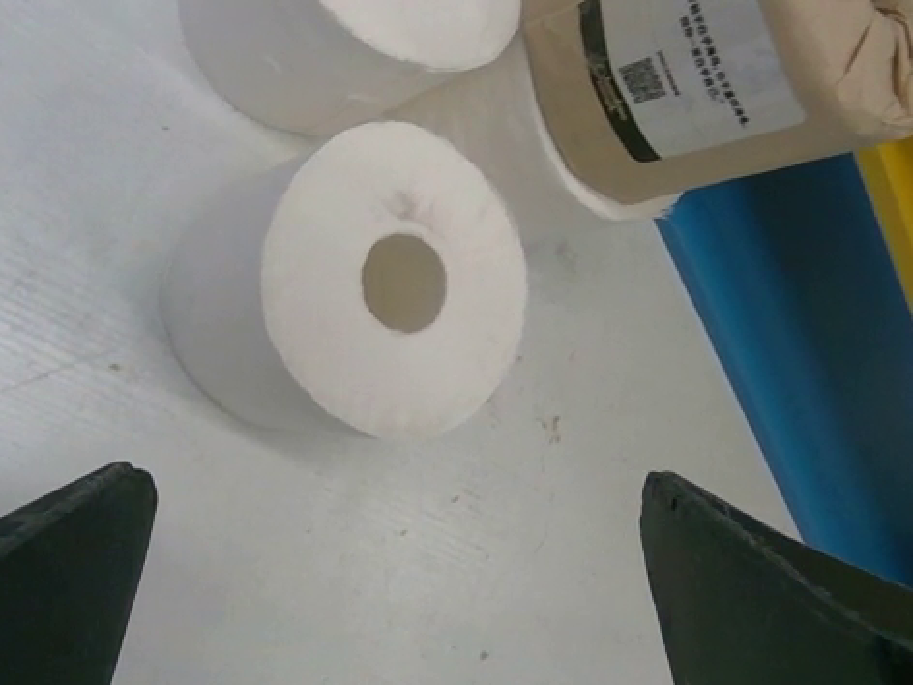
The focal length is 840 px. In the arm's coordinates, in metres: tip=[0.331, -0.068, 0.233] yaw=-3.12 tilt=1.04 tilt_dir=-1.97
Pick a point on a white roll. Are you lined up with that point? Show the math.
White roll: pixel (343, 6)
Going straight down, the gripper lands at: (91, 440)
Offset right in the image ≈ 0.053 m
Offset up in the image ≈ 0.149 m
Image right, in the arm's axes = (cos(yaw), sin(yaw)) = (cos(-3.12), sin(-3.12)) = (-1.000, -0.022)
Image up, in the arm's axes = (-sin(yaw), cos(yaw)) = (0.022, -1.000)
Move = offset right * image right + offset up * image up = 0.053 * (-1.000, -0.022) + 0.149 * (0.022, -1.000) = (-0.050, -0.150) m
Goal = tip + move = (0.331, -0.068) + (-0.050, -0.150) = (0.281, -0.218) m
Length of the move = sqrt((-0.050)^2 + (-0.150)^2) = 0.158 m
Lined up (within 0.02 m)? 0.158 >= 0.02, so no
